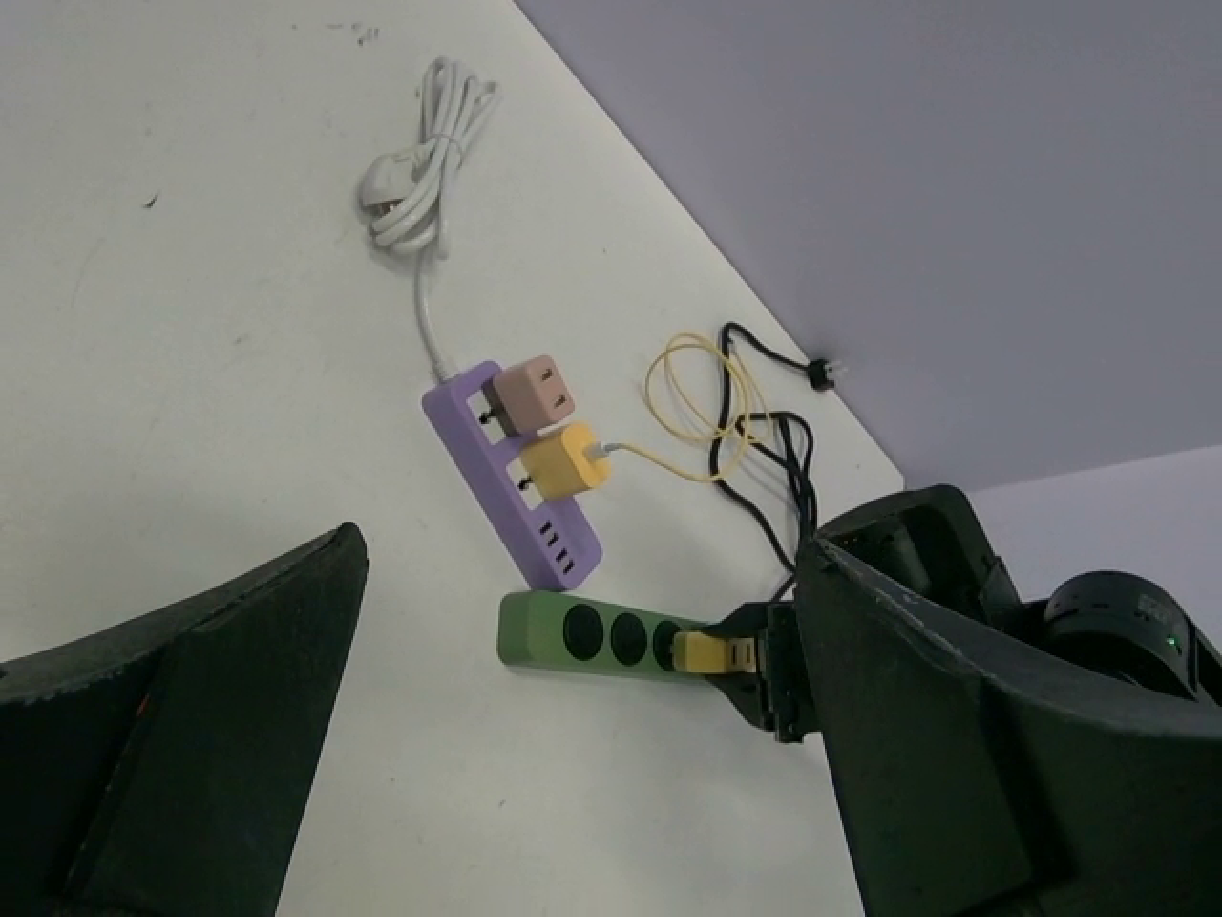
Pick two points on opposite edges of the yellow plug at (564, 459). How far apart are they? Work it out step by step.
Physical span ~ 4.0 cm
Edges: (552, 435), (580, 491)
Span in the image = sqrt((580 - 552)**2 + (491 - 435)**2) = 63 px
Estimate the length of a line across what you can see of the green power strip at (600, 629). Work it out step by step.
Physical span ~ 4.7 cm
Edges: (596, 672), (604, 602)
Span in the image = sqrt((604 - 596)**2 + (672 - 602)**2) = 70 px
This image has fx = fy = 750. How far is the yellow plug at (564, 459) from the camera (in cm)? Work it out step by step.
Distance = focal length * physical span / span in the image = 750 * 4.0 / 63 = 47.6 cm
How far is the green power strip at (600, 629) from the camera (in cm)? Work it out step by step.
Distance = focal length * physical span / span in the image = 750 * 4.7 / 70 = 50.4 cm
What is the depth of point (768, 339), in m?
0.847
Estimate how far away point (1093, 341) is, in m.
0.792
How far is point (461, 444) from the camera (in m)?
0.475
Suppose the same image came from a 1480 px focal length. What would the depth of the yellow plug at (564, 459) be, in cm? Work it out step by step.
Distance = focal length * physical span / span in the image = 1480 * 4.0 / 63 = 94.0 cm
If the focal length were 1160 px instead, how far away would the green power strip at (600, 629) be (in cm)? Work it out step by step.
Distance = focal length * physical span / span in the image = 1160 * 4.7 / 70 = 77.9 cm
